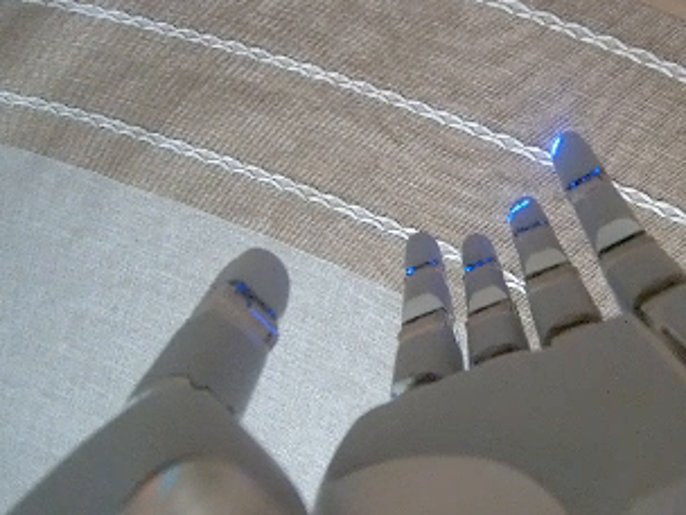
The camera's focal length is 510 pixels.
<question>Of pixel (253, 222) and pixel (583, 109), which lies nearer to the camera? Tell me briefly.</question>
<answer>Pixel (583, 109), by the look of it.</answer>
<question>Measure how far pixel (427, 199) and pixel (253, 222) are from each other. Round it. Tell me briefly.</question>
<answer>Around 7 inches, point to point.</answer>
<question>What's the depth of pixel (122, 102) in this frame? Round it. Tell me briefly.</question>
<answer>Approximately 24 inches.</answer>
